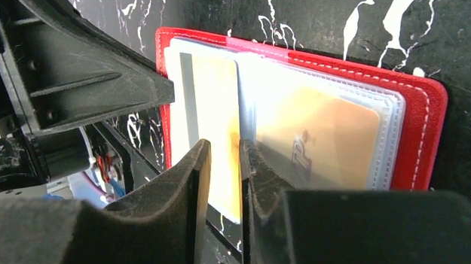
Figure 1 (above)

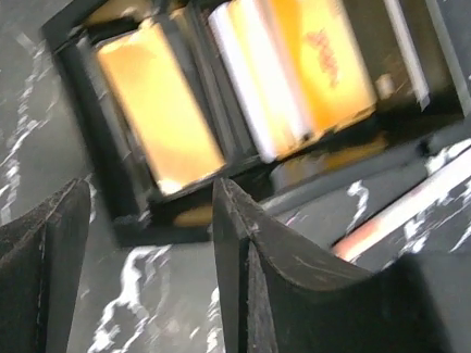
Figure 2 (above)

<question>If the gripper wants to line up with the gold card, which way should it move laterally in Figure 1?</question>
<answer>Right.</answer>
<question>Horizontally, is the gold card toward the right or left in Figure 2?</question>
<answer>Left.</answer>
